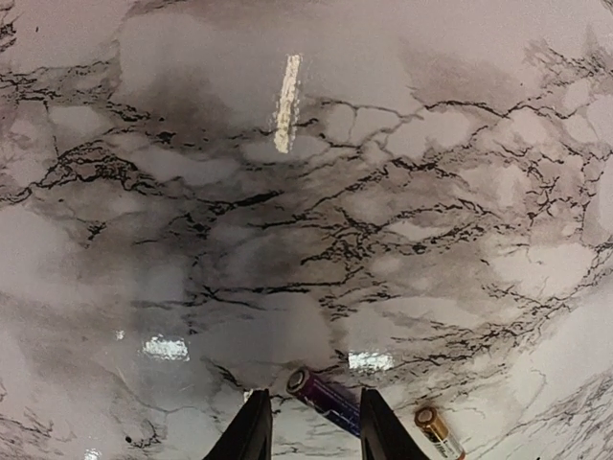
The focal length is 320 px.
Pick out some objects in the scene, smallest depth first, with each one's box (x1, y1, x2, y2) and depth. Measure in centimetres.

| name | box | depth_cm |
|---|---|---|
| purple battery | [286, 368, 360, 438] | 10.0 |
| copper battery | [415, 407, 465, 460] | 10.9 |

